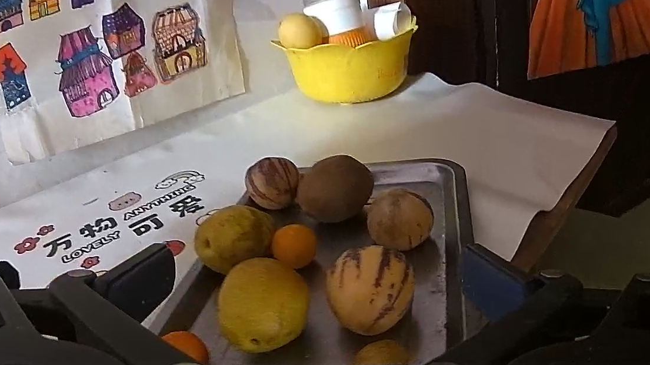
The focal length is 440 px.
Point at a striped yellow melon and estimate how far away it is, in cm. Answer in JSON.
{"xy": [371, 284], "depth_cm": 23.0}
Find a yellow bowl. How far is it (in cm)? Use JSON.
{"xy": [368, 72], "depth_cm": 58.0}
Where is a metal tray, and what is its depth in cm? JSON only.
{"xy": [433, 327], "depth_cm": 23.8}
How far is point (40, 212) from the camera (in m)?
0.448
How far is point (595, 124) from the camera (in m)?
0.458
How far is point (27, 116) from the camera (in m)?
0.471
